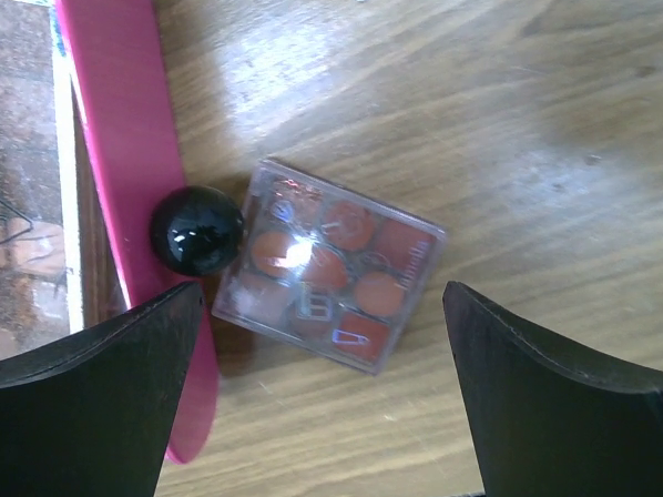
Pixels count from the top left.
1. Please estimate how far the square orange palette at (328, 275) lies ahead of the gripper tips along its pointing axis. Give it in centimetres.
1.6 centimetres.
2. Do we move right or left to line up with the small black ball at (197, 222)?
Left.
3. Quick one: lateral offset from the jaws to the square orange palette at (328, 275)? Give it in centimetres.
0.2 centimetres right.
